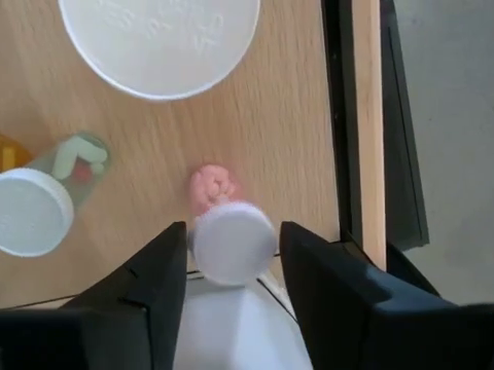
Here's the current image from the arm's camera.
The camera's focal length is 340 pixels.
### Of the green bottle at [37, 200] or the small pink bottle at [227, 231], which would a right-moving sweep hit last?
the small pink bottle

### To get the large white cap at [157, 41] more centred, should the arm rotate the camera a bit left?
yes

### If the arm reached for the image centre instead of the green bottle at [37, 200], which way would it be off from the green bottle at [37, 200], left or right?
right

